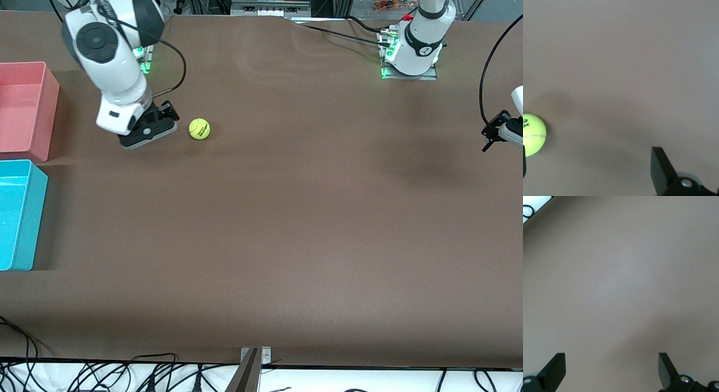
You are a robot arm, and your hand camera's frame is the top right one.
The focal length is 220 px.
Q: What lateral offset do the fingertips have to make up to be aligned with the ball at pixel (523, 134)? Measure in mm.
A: left: 107 mm
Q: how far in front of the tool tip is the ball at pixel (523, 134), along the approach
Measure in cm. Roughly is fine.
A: 15 cm
